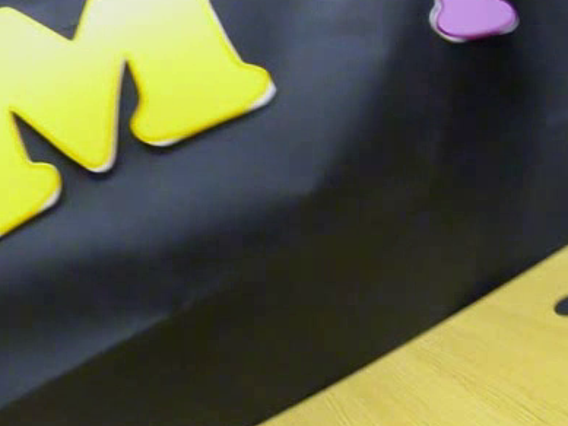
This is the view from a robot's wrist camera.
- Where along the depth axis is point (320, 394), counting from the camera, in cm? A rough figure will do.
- Roughly 47 cm from the viewpoint.
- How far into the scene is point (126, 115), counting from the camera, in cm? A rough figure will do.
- The camera is 42 cm from point (126, 115).
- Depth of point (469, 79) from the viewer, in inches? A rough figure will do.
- Its depth is about 20 in.
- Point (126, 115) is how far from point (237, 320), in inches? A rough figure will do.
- Best guess: 10 in.
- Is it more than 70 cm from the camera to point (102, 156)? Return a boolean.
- False
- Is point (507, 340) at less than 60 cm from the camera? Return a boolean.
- True
